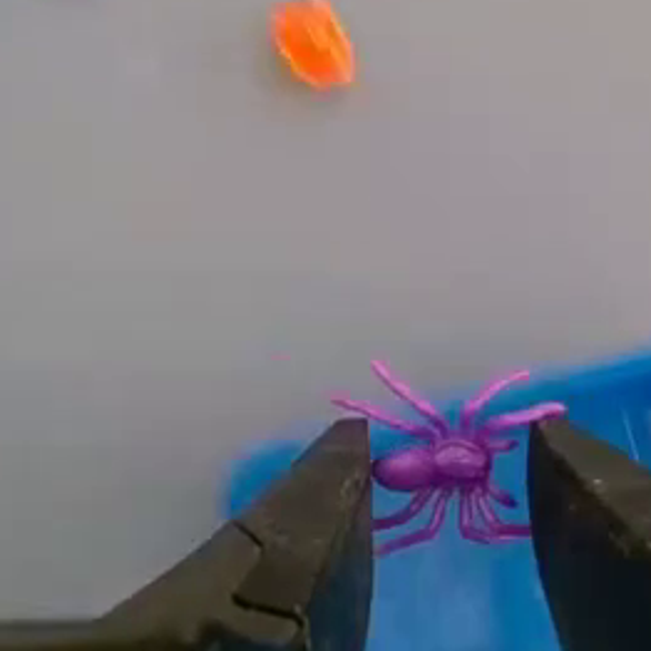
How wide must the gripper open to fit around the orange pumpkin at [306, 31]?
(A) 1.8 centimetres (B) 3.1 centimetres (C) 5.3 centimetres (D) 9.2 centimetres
(A)
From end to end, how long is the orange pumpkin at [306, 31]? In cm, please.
2.5 centimetres
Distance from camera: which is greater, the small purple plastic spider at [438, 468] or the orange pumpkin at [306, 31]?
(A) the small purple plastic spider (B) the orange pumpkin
(B)
